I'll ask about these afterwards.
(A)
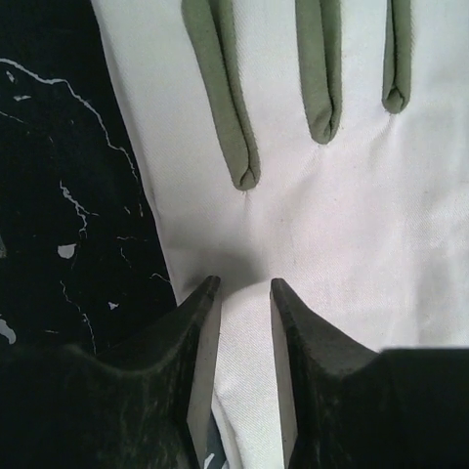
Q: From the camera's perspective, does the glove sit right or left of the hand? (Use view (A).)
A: right
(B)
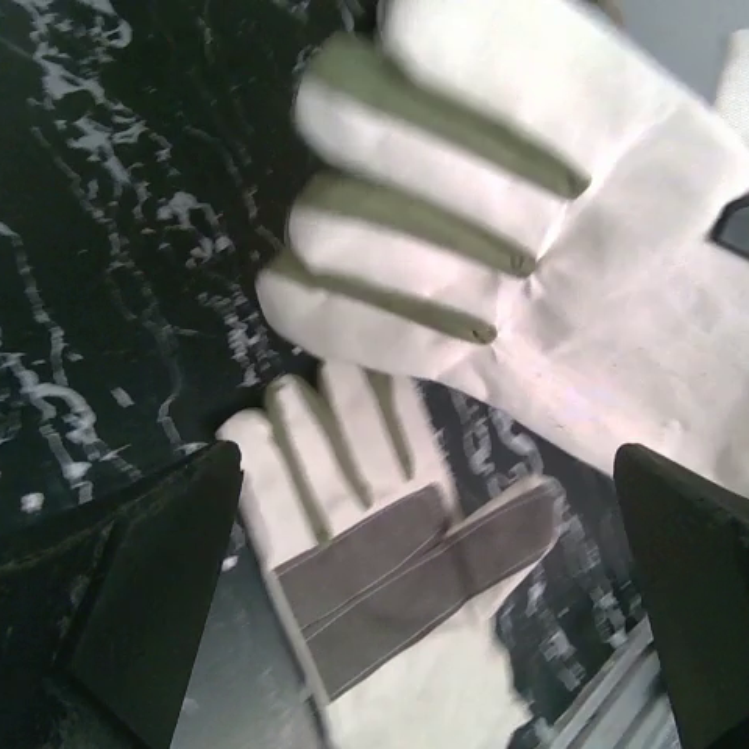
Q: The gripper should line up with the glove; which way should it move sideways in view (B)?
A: right
